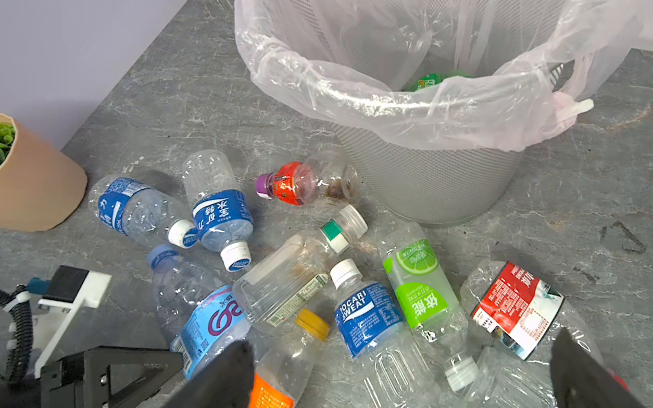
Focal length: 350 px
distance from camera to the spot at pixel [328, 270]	44.4 centimeters.
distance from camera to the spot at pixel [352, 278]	41.7 centimeters.
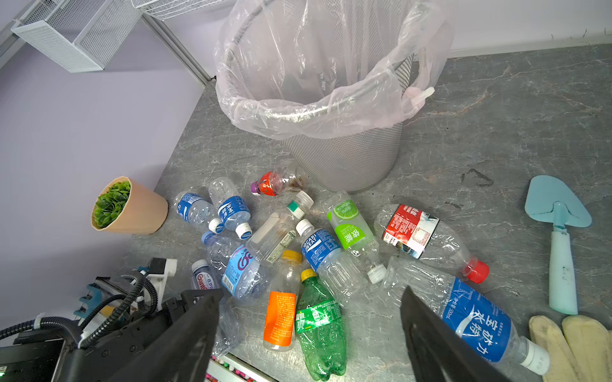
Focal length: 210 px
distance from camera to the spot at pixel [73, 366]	23.9 centimeters.
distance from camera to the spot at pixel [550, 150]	37.7 centimeters.
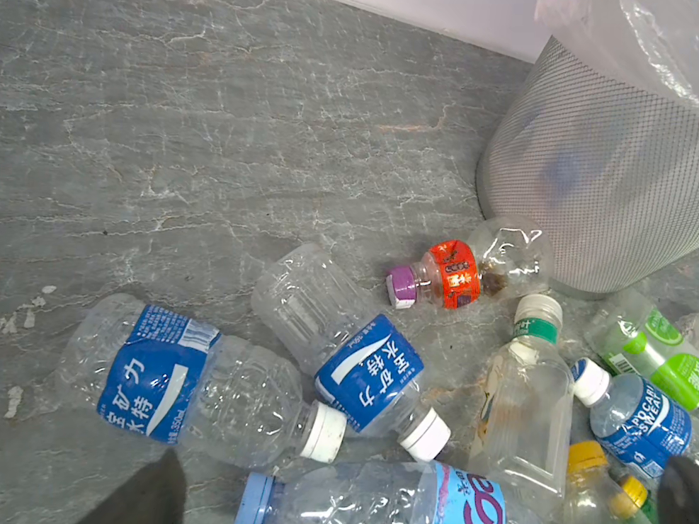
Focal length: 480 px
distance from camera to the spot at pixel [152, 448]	33.2 centimeters.
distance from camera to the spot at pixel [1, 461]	31.0 centimeters.
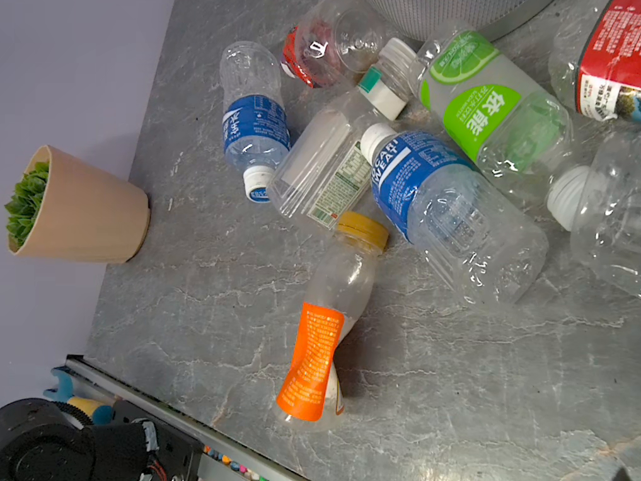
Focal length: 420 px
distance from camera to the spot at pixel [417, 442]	28.8 centimeters.
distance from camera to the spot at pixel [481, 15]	30.1 centimeters.
